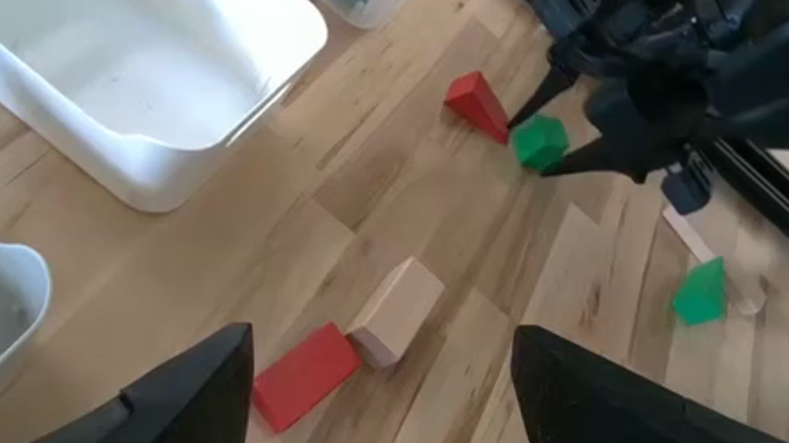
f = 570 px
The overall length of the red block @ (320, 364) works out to 6.3 centimetres.
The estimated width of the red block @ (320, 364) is 3.0 centimetres.
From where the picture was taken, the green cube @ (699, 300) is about 47.8 centimetres away.
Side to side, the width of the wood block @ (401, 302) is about 3.3 centimetres.
